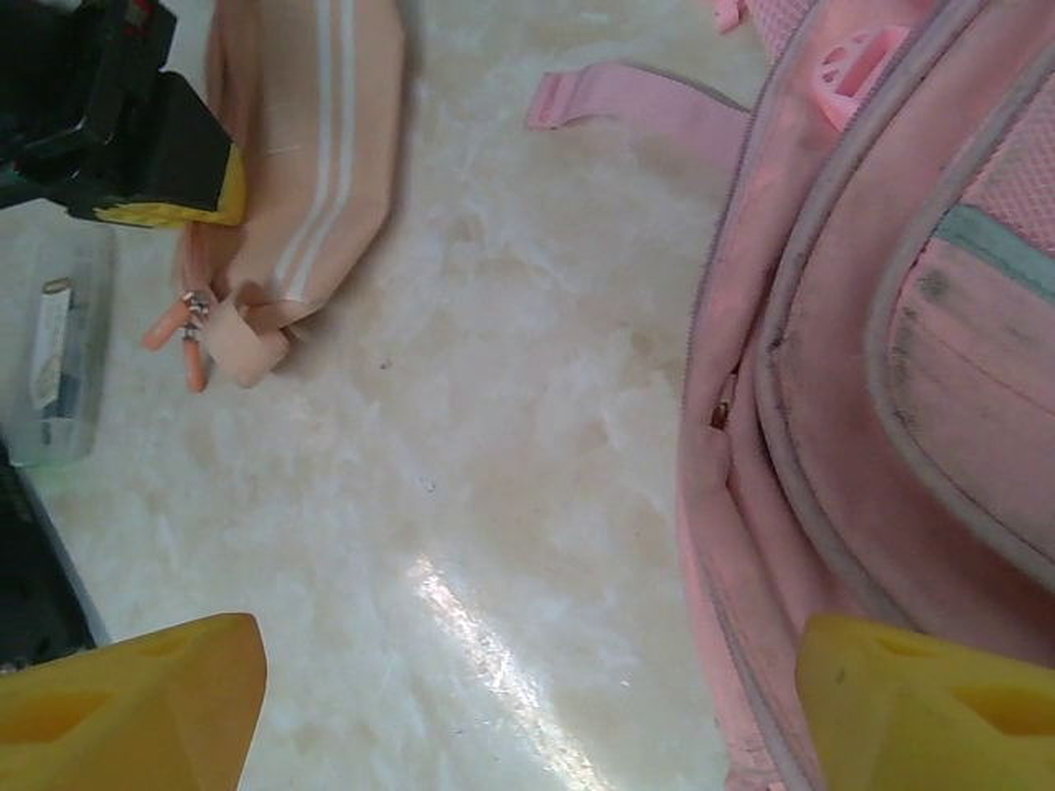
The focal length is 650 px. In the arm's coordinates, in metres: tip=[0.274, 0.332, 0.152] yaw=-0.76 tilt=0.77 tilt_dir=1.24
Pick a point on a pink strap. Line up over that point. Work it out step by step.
Pink strap: pixel (679, 111)
Going straight down, the gripper lands at: (686, 596)
Offset right in the picture ~ 0.009 m
Offset up in the picture ~ 0.184 m
Picture right, in the arm's axes = (cos(yaw), sin(yaw)) = (cos(-0.76), sin(-0.76)) = (0.725, -0.689)
Picture up, in the arm's axes = (-sin(yaw), cos(yaw)) = (0.689, 0.725)
Move = offset right * picture right + offset up * picture up = 0.009 * (0.725, -0.689) + 0.184 * (0.689, 0.725) = (0.133, 0.127) m
Target = tip + move = (0.274, 0.332) + (0.133, 0.127) = (0.407, 0.459) m
Length of the move = sqrt(0.133**2 + 0.127**2) = 0.184 m
Lined up before moving (within 0.02 m)? 0.184 >= 0.02, so no
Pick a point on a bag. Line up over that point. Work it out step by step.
Bag: pixel (302, 74)
Going straight down, the gripper lands at: (686, 596)
Offset right in the picture ~ -0.164 m
Offset up in the picture ~ 0.241 m
Picture right, in the arm's axes = (cos(yaw), sin(yaw)) = (cos(-0.76), sin(-0.76)) = (0.725, -0.689)
Picture up, in the arm's axes = (-sin(yaw), cos(yaw)) = (0.689, 0.725)
Move = offset right * picture right + offset up * picture up = -0.164 * (0.725, -0.689) + 0.241 * (0.689, 0.725) = (0.047, 0.288) m
Target = tip + move = (0.274, 0.332) + (0.047, 0.288) = (0.321, 0.620) m
Length of the move = sqrt(0.047**2 + 0.288**2) = 0.292 m
Lined up before moving (within 0.02 m)? 0.292 >= 0.02, so no
